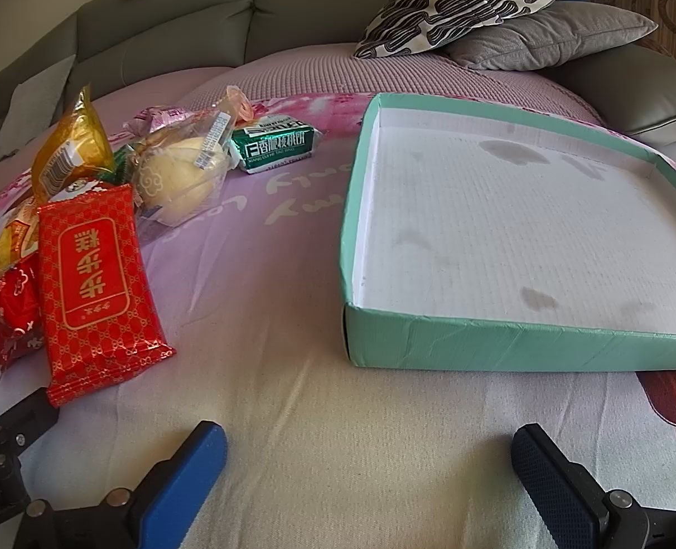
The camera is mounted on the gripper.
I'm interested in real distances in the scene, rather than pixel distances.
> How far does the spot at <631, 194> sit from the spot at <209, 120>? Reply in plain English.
The distance of the spot at <209, 120> from the spot at <631, 194> is about 31.5 centimeters.
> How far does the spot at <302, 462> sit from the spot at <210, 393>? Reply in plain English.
The distance of the spot at <210, 393> from the spot at <302, 462> is about 4.3 centimeters.
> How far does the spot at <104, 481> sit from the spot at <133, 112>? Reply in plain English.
The distance of the spot at <133, 112> from the spot at <104, 481> is about 68.5 centimeters.
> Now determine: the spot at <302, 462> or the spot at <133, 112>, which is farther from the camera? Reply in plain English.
Between the spot at <302, 462> and the spot at <133, 112>, the one lying at greater depth is the spot at <133, 112>.
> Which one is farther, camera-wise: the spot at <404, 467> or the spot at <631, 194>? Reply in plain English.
Of the two, the spot at <404, 467> and the spot at <631, 194>, the farther is the spot at <631, 194>.
